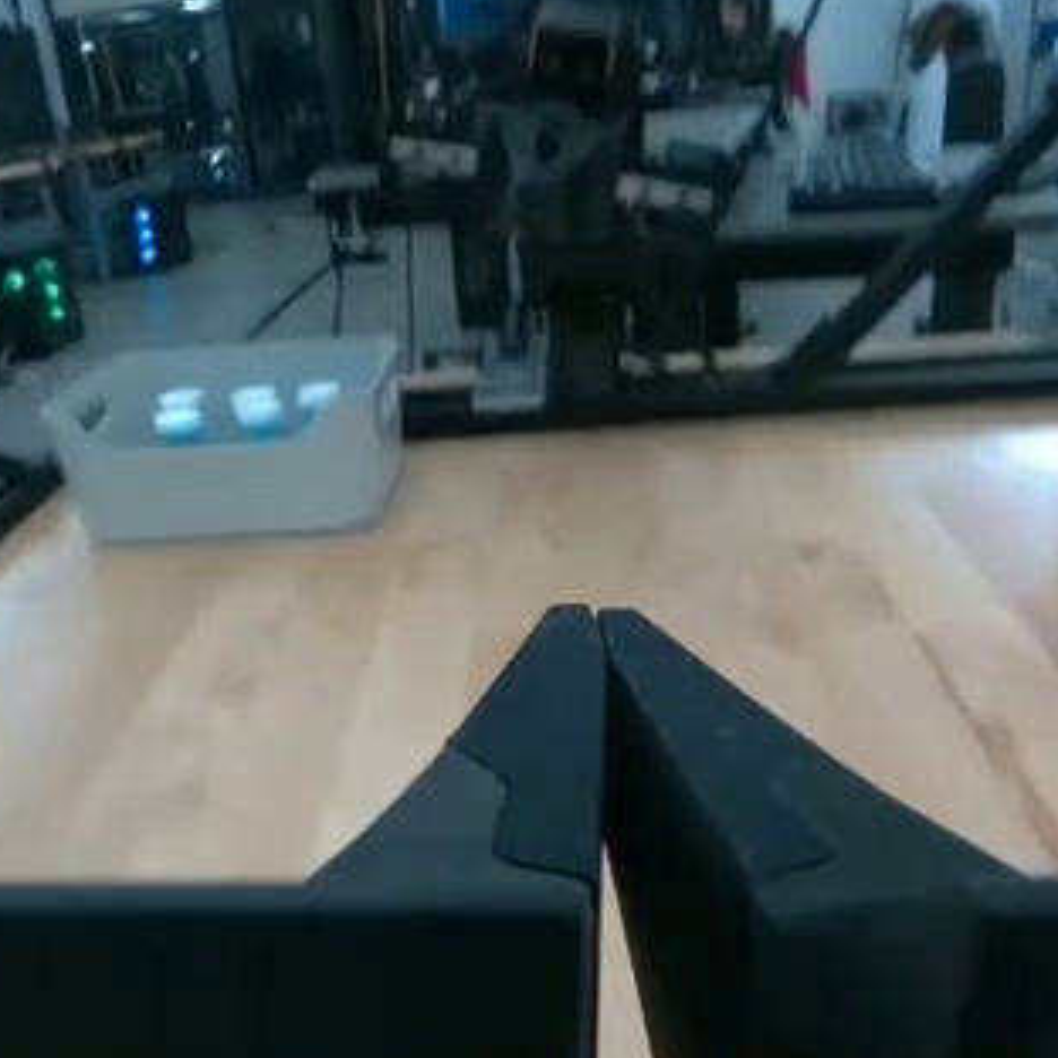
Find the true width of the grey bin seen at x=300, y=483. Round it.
About 19cm
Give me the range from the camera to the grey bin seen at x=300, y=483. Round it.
About 61cm
